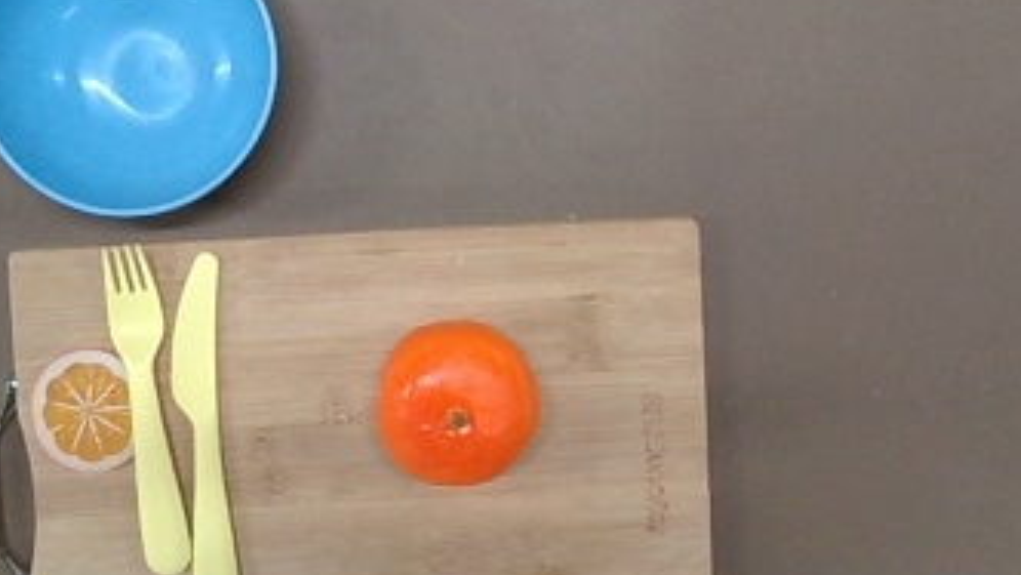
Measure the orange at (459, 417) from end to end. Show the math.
True size: about 7.3 cm
Endpoints: (459, 321), (459, 484)
Size in pixels = 484 - 321 = 163 px
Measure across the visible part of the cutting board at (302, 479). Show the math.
True size: about 32.3 cm
Endpoints: (34, 491), (704, 462)
Size in pixels = sqrt((704 - 34)^2 + (491 - 462)^2) = 671 px
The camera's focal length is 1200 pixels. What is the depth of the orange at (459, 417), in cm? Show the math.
Depth = focal length * true size / size in pixels = 1200 * 7.3 / 163 = 53.7 cm
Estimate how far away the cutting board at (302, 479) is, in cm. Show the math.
Depth = focal length * true size / size in pixels = 1200 * 32.3 / 671 = 57.8 cm
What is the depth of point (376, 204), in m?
0.583
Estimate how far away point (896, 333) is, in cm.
59.4
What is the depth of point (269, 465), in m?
0.573
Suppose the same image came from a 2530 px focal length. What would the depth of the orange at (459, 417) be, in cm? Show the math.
Depth = focal length * true size / size in pixels = 2530 * 7.3 / 163 = 113.3 cm
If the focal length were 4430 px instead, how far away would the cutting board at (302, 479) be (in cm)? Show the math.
Depth = focal length * true size / size in pixels = 4430 * 32.3 / 671 = 213.2 cm
